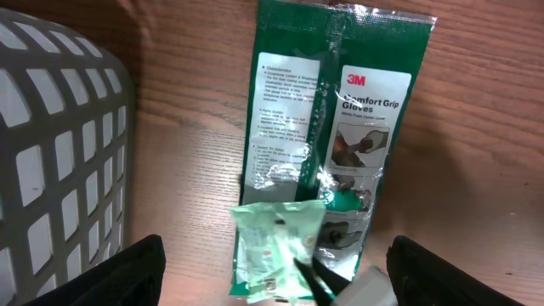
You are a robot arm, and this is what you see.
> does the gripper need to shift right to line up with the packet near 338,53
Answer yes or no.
Yes
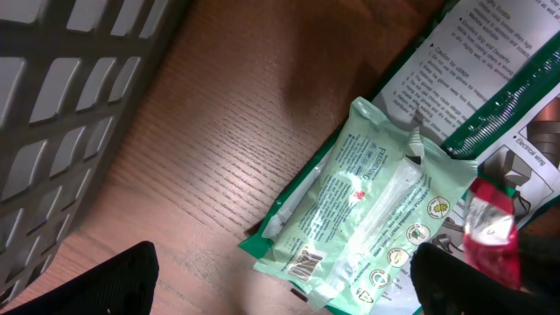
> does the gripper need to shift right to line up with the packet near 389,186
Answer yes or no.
Yes
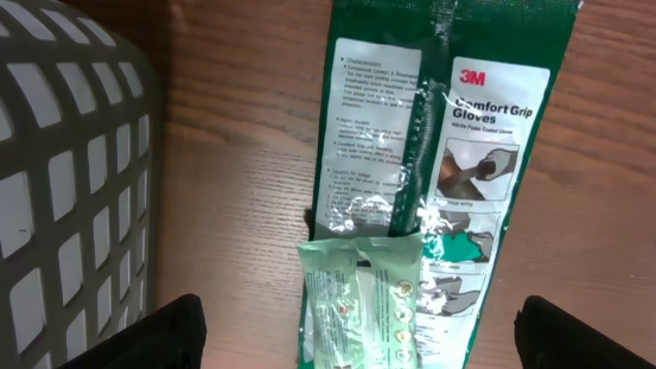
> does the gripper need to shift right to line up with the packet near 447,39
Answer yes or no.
Yes
